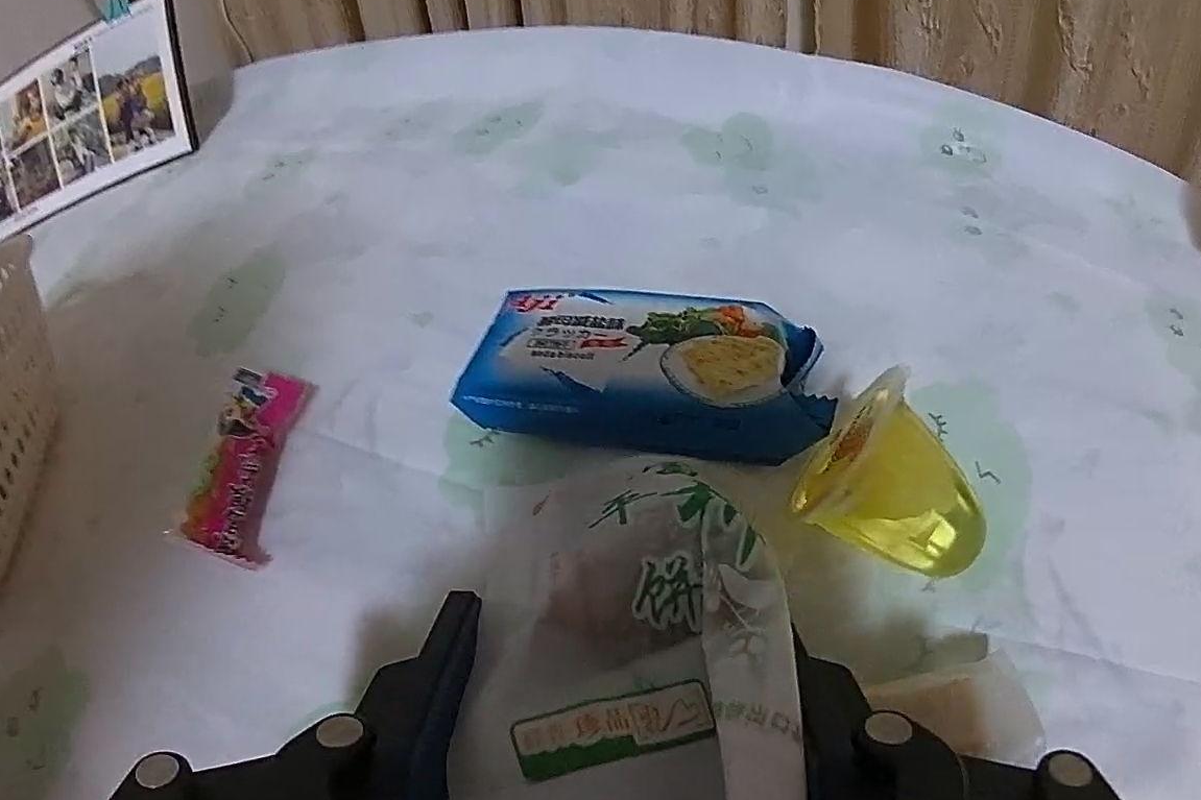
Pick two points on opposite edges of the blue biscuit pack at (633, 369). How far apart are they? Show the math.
True size ≈ 8.8 cm
Edges: (474, 351), (806, 389)
Size in the image = √((806 - 474)² + (389 - 351)²) = 334 px
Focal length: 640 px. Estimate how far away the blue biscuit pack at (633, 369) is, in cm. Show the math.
Depth = focal length × true size / size in the image = 640 × 8.8 / 334 = 16.9 cm
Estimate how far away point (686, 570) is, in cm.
10.2
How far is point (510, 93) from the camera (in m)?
0.336
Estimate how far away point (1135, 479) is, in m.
0.149
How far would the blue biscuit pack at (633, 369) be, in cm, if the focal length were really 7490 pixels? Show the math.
Depth = focal length × true size / size in the image = 7490 × 8.8 / 334 = 197.3 cm
